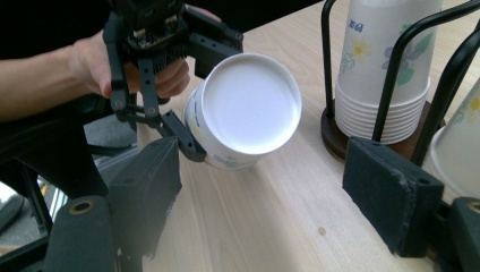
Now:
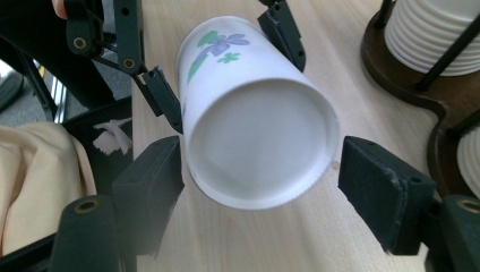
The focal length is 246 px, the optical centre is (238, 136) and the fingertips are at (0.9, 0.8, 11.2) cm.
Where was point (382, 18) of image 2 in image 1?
[330, 110]
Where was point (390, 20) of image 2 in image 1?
[335, 112]
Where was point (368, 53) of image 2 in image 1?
[327, 136]
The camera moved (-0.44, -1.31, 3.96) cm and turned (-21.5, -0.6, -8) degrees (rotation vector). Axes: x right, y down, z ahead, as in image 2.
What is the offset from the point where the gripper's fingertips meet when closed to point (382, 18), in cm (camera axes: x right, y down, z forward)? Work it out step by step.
In image 1: (330, 110)
Lens distortion: small
Without the rotation = (330, 110) rotated by (21.5, 0.6, 8) degrees = (353, 24)
Shift in x = 353 − 382 = -29 px
Pixels from centre = 353 − 238 = 115 px
Depth = (focal length × move right − pixels from centre × move ahead) ÷ shift = (246 × (-0.44) − 115 × 3.96) ÷ (-29) = (-108.24 − 455.4) ÷ (-29) = -563.64 ÷ (-29) = 19.4 cm
Right of the camera = (x − centre x) × depth ÷ focal length = (382 − 238) × 19.4 ÷ 246 = 11.4 cm
Down from the camera = (y − centre y) × depth ÷ focal length = (18 − 136) × 19.4 ÷ 246 = -9.3 cm
From the fingertips = (right, down, depth) − fingertips = (11.4, -9.3, 19.4) − (0.9, 0.8, 11.2) = (10.5, -10.1, 8.2) cm
Is that point where the fingertips would close? no
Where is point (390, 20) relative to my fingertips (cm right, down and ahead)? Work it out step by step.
In image 1: (335, 112)
Lens distortion: small
Without the rotation = (335, 112) rotated by (21.5, 0.6, 8) degrees = (358, 27)
Shift in x = 358 − 390 = -32 px
Pixels from centre = 358 − 238 = 120 px
Depth = (focal length × move right − pixels from centre × move ahead) ÷ shift = (246 × (-0.44) − 120 × 3.96) ÷ (-32) = (-108.24 − 475.2) ÷ (-32) = -583.44 ÷ (-32) = 18.2 cm
Right of the camera = (x − centre x) × depth ÷ focal length = (390 − 238) × 18.2 ÷ 246 = 11.2 cm
Down from the camera = (y − centre y) × depth ÷ focal length = (20 − 136) × 18.2 ÷ 246 = -8.6 cm
From the fingertips = (right, down, depth) − fingertips = (11.2, -8.6, 18.2) − (0.9, 0.8, 11.2) = (10.3, -9.4, 7.0) cm
Is that point where the fingertips would close? no
